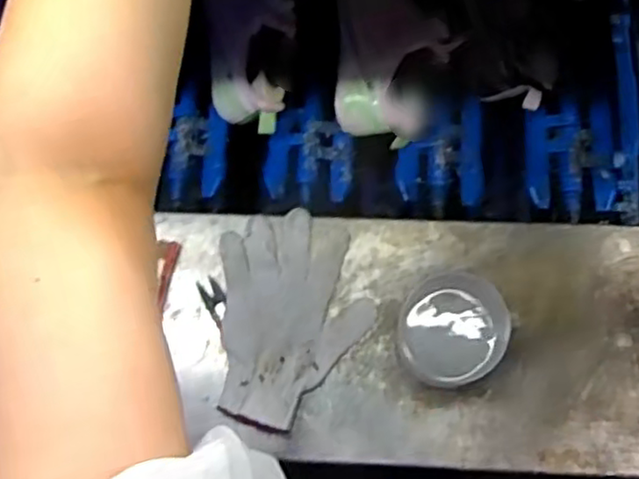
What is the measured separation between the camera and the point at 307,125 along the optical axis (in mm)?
759

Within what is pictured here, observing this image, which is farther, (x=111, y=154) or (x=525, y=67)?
(x=525, y=67)

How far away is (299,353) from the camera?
651 millimetres

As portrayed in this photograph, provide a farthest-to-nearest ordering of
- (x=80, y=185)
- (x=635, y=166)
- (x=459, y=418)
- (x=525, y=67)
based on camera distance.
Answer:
1. (x=635, y=166)
2. (x=525, y=67)
3. (x=459, y=418)
4. (x=80, y=185)

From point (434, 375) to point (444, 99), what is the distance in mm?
299

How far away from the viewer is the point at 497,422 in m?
0.623

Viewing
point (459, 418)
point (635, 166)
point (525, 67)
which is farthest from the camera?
point (635, 166)

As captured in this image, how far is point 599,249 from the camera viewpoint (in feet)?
2.147

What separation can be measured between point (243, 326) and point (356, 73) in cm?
28.9

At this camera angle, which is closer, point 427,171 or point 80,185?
point 80,185

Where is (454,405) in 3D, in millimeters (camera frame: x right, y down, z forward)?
(126, 156, 632)

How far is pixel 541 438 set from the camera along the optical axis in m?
0.618

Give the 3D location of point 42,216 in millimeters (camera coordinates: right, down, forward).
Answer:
(-101, -8, 252)

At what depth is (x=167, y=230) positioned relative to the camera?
709mm

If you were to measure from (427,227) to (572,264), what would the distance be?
14.6 centimetres

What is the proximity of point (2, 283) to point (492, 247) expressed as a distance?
511mm

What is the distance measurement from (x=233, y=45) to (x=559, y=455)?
522 mm

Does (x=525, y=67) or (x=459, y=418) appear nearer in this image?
(x=459, y=418)

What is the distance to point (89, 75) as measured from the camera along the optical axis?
0.267 metres

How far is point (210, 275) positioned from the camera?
687 millimetres

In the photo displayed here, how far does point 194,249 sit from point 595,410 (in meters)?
0.420

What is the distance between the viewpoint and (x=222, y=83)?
29.64 inches

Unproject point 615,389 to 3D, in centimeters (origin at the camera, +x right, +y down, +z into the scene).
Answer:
(27.8, 14.1, 62.5)
